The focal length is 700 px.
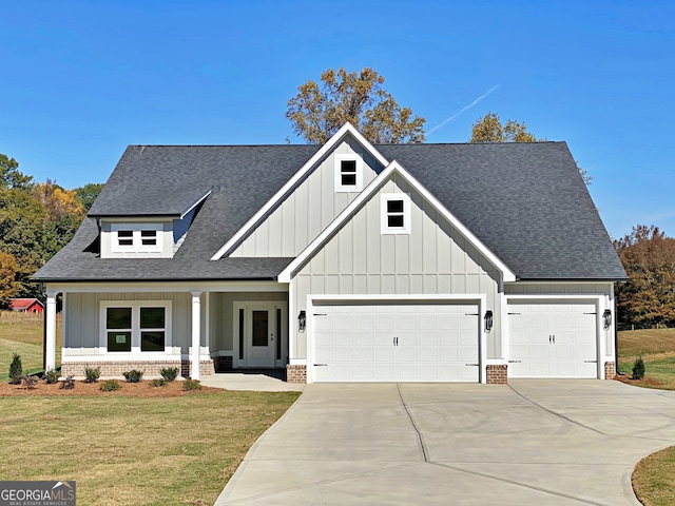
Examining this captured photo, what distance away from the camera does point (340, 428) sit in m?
12.8

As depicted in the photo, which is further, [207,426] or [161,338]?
[161,338]

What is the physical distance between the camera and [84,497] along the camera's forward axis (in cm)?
798

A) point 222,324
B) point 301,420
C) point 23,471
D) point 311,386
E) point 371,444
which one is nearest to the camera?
point 23,471

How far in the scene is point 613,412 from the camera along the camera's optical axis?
578 inches

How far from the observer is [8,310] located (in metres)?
59.0

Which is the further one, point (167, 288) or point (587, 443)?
point (167, 288)

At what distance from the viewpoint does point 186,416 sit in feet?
46.6

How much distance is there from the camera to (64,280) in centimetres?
2073

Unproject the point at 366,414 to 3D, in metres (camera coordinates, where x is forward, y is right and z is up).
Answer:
(14.34, 0.60, -3.33)

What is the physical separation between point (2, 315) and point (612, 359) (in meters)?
44.4

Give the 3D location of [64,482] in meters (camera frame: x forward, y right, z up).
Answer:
(8.59, -3.35, -2.82)

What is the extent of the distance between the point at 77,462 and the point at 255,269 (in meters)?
11.8

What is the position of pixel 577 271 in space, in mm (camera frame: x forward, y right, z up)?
(20672, 7106, -547)

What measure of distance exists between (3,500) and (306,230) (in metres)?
15.2

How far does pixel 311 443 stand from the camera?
11312 mm

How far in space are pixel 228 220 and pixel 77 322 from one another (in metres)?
5.78

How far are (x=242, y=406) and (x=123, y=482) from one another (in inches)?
274

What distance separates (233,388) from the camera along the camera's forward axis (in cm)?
1897

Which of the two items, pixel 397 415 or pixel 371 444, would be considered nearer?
pixel 371 444

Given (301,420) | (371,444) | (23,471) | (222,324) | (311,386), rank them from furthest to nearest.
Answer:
(222,324), (311,386), (301,420), (371,444), (23,471)

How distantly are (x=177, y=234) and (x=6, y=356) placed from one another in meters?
16.0

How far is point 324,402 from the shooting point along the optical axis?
16219mm
